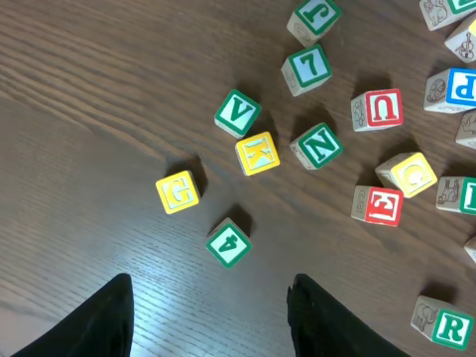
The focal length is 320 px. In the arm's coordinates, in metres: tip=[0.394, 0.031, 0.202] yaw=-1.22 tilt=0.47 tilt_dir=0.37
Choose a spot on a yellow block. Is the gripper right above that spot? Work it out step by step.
Yellow block: pixel (177, 186)
Going straight down, the gripper lands at: (209, 217)
Error right in the image: about -0.027 m
Error up in the image: about 0.028 m
Image right, in the arm's axes = (cos(yaw), sin(yaw)) = (cos(-1.22), sin(-1.22)) = (0.344, -0.939)
Image up, in the arm's axes = (-sin(yaw), cos(yaw)) = (0.939, 0.344)
Move = error right * image right + error up * image up = -0.027 * (0.344, -0.939) + 0.028 * (0.939, 0.344) = (0.017, 0.035) m
Target = tip + move = (0.394, 0.031) + (0.017, 0.035) = (0.411, 0.066) m
Distance to move = sqrt(0.017^2 + 0.035^2) = 0.039 m
Lined up (within 0.02 m)? 0.039 >= 0.02, so no
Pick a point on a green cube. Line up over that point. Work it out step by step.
Green cube: pixel (229, 246)
Going straight down, the gripper lands at: (209, 217)
Error right in the image: about 0.018 m
Error up in the image: about -0.021 m
Image right, in the arm's axes = (cos(yaw), sin(yaw)) = (cos(-1.22), sin(-1.22)) = (0.344, -0.939)
Image up, in the arm's axes = (-sin(yaw), cos(yaw)) = (0.939, 0.344)
Move = error right * image right + error up * image up = 0.018 * (0.344, -0.939) + (-0.021) * (0.939, 0.344) = (-0.014, -0.024) m
Target = tip + move = (0.394, 0.031) + (-0.014, -0.024) = (0.380, 0.007) m
Distance to move = sqrt((-0.014)^2 + (-0.024)^2) = 0.028 m
Lined up before moving (within 0.02 m)? 0.028 >= 0.02, so no
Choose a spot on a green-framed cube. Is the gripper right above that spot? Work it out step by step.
Green-framed cube: pixel (240, 109)
Going straight down, the gripper lands at: (209, 217)
Error right in the image: about 0.026 m
Error up in the image: about 0.094 m
Image right, in the arm's axes = (cos(yaw), sin(yaw)) = (cos(-1.22), sin(-1.22)) = (0.344, -0.939)
Image up, in the arm's axes = (-sin(yaw), cos(yaw)) = (0.939, 0.344)
Move = error right * image right + error up * image up = 0.026 * (0.344, -0.939) + 0.094 * (0.939, 0.344) = (0.097, 0.008) m
Target = tip + move = (0.394, 0.031) + (0.097, 0.008) = (0.491, 0.039) m
Distance to move = sqrt(0.097^2 + 0.008^2) = 0.097 m
Lined up (within 0.02 m)? 0.097 >= 0.02, so no
